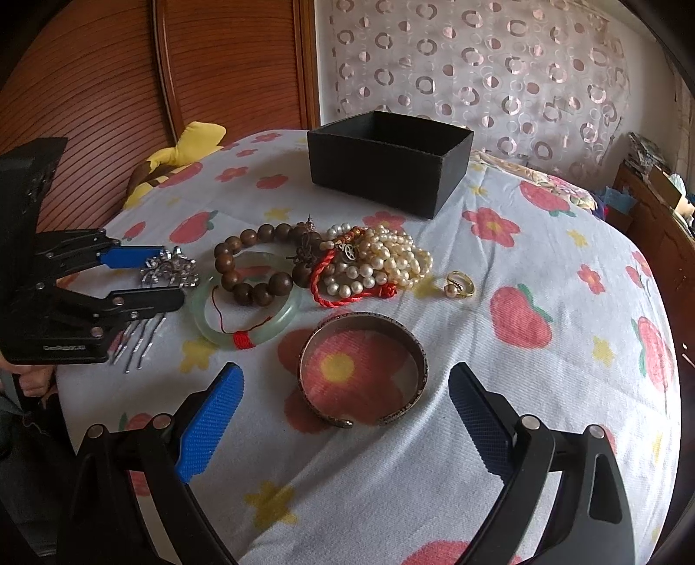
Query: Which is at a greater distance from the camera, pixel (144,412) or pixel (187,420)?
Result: Pixel (144,412), I'd say.
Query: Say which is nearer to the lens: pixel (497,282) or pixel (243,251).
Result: Pretty sure it's pixel (497,282).
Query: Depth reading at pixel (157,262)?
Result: Approximately 17.7 cm.
